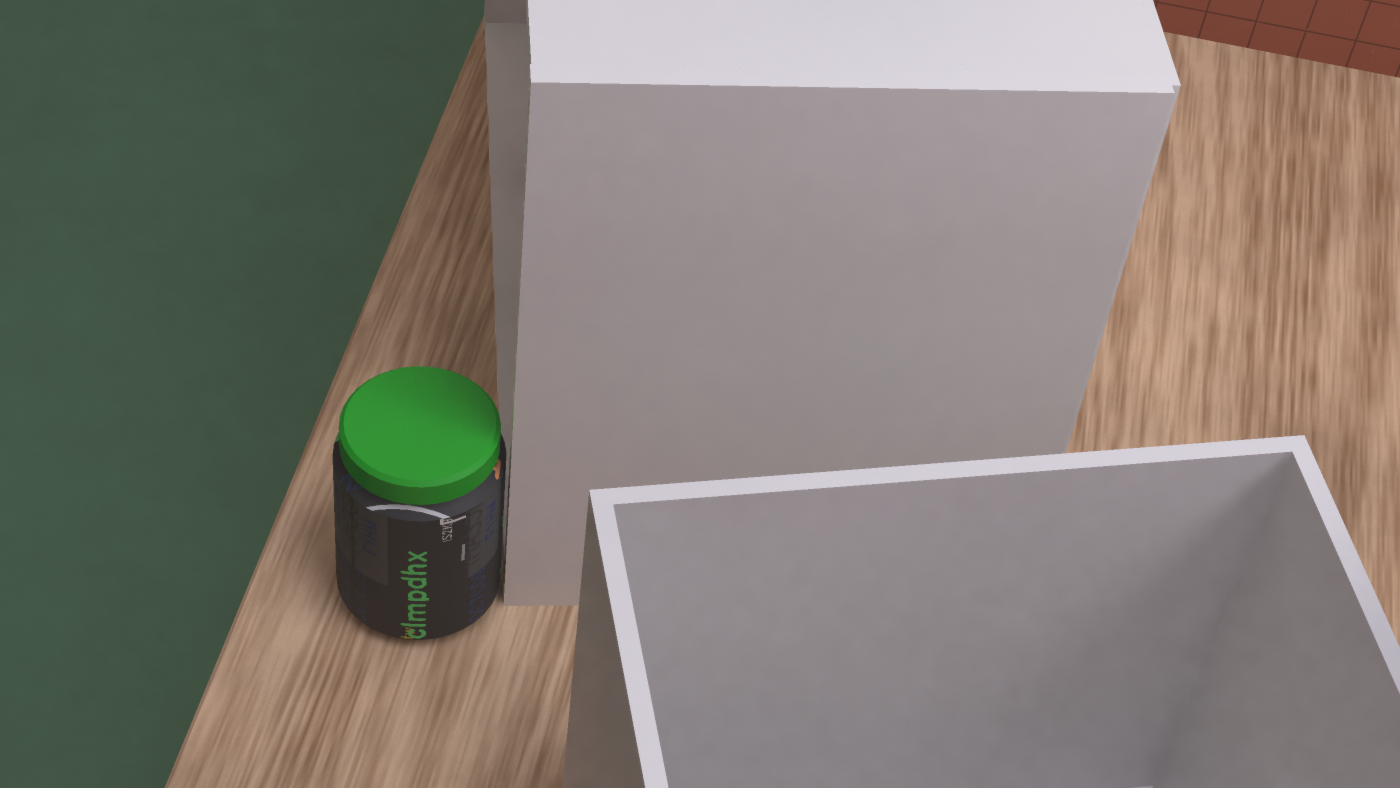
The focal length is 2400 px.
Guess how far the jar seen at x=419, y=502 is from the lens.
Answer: 38.0 inches.
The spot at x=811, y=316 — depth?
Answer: 36.7 inches.
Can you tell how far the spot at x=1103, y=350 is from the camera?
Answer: 47.0 inches.
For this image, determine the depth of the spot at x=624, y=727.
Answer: 30.4 inches.
